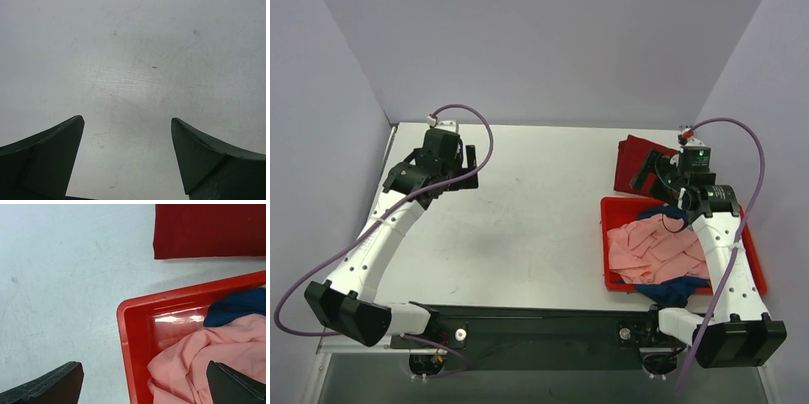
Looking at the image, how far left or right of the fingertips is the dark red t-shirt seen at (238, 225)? Right 125 mm.
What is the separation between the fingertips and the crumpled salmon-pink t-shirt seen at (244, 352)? 173 mm.
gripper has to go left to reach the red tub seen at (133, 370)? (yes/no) Yes.
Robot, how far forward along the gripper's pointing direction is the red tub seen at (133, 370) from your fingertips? 89 mm.
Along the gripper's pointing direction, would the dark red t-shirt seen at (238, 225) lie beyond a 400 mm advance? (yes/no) No.
